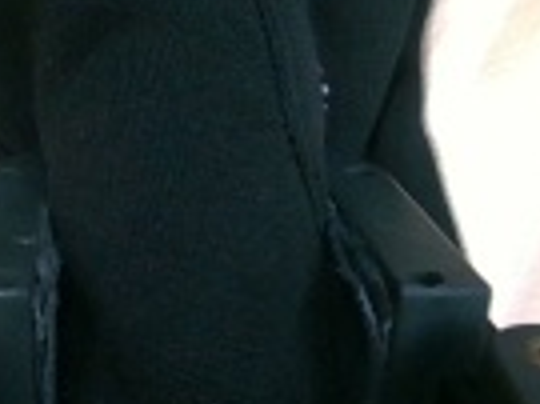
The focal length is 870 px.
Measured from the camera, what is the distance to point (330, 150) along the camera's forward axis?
111 mm

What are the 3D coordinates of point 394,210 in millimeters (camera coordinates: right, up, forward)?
(13, -1, 97)

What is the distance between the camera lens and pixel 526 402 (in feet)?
0.242

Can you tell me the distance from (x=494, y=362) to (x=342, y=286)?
0.019 meters

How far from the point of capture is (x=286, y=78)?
3.78 inches

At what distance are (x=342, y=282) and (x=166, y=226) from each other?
1.9 cm

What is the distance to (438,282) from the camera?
84 millimetres

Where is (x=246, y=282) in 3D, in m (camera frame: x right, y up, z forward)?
(-0.003, -0.008, 0.090)

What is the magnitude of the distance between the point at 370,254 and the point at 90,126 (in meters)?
0.032

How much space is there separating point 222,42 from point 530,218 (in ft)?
0.222

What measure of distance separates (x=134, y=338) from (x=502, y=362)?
35 millimetres

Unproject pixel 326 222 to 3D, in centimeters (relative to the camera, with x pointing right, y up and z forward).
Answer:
(0.6, -0.2, 9.6)

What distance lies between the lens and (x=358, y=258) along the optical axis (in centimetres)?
9.0

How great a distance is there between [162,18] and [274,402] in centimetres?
4.2

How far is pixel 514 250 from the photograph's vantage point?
138 millimetres

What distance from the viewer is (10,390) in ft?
0.254

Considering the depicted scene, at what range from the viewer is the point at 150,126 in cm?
9.1

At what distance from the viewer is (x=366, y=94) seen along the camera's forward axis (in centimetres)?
11.8
